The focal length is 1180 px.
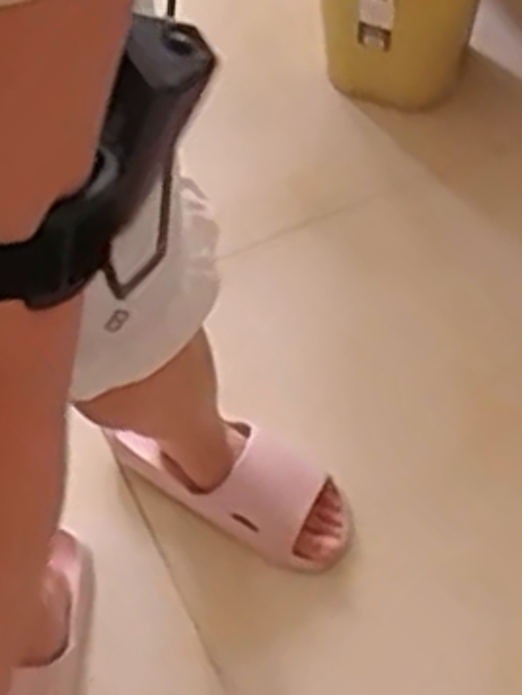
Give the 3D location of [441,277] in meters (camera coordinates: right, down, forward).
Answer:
(0.209, -0.081, 1.347)

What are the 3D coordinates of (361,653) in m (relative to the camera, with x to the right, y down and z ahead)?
(0.093, 0.282, 1.082)

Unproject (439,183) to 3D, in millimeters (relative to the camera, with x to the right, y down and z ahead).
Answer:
(215, -198, 1404)

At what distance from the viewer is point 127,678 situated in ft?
3.464

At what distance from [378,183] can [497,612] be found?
1.790 feet

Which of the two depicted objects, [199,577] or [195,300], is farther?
[199,577]

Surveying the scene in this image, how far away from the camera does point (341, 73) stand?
1.429 metres

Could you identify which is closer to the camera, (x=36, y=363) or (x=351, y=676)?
(x=36, y=363)

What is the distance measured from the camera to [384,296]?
1323mm

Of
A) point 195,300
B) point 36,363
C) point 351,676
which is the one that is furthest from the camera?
point 351,676

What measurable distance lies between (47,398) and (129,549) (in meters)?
0.815

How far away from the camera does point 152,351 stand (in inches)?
28.34

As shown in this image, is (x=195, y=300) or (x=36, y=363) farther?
(x=195, y=300)

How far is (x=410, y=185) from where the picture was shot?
140.2 centimetres

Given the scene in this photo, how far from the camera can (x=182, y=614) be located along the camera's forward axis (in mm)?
1107

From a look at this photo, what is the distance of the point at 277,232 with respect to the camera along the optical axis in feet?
4.428

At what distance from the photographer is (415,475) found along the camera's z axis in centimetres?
118.2

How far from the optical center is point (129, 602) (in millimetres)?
1099

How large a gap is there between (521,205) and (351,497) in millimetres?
450

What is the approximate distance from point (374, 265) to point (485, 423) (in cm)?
23.3

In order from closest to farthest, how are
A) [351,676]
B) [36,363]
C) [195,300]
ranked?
[36,363] < [195,300] < [351,676]

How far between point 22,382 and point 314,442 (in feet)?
2.823

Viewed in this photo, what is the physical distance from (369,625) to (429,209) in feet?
1.733
